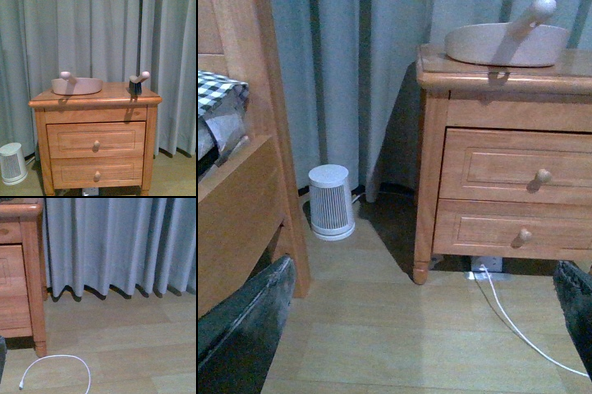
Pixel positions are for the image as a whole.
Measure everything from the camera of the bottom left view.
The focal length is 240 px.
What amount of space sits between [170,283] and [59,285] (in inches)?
19.67

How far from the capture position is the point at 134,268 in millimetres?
999

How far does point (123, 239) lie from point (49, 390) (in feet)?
2.04

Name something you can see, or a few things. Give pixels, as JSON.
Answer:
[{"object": "white cable", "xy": [89, 372]}]

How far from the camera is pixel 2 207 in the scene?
0.50 meters

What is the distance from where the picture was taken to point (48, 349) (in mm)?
867

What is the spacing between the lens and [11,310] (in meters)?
0.66

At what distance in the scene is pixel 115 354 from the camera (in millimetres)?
862

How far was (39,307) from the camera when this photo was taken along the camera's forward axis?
668 mm

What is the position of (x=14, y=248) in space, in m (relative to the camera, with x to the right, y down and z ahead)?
(-0.207, -0.117, 0.568)

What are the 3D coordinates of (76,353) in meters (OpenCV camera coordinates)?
(-0.078, 0.206, 0.856)

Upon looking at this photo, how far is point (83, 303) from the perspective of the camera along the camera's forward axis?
1119 millimetres

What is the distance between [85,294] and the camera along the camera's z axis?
1.18 metres

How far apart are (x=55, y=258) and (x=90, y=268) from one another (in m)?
0.17

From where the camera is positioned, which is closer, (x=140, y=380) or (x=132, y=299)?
(x=140, y=380)

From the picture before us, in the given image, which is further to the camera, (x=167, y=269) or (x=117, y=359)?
(x=167, y=269)

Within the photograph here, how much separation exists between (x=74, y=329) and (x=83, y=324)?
0.161 feet
